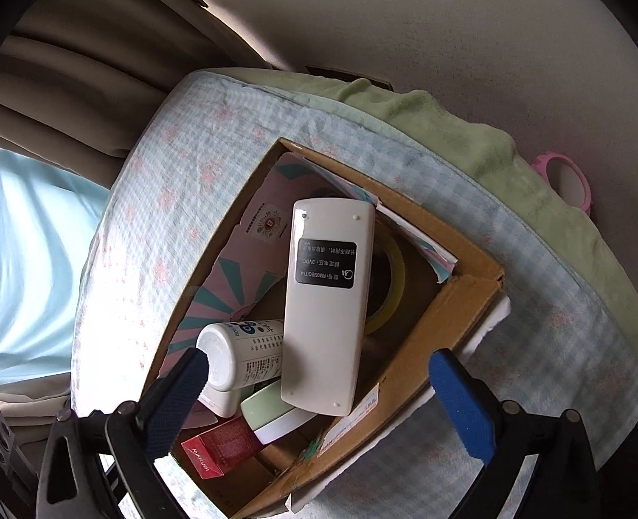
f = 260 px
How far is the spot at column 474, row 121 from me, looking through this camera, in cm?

It's 35.9 cm away.

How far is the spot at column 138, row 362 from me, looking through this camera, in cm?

It's 37.1 cm away.

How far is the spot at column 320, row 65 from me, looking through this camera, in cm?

It's 51.2 cm away.

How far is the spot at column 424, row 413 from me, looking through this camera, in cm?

It's 18.5 cm away.

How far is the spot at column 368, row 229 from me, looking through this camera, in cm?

It's 16.4 cm away.

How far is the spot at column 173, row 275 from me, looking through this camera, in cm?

It's 34.0 cm away.

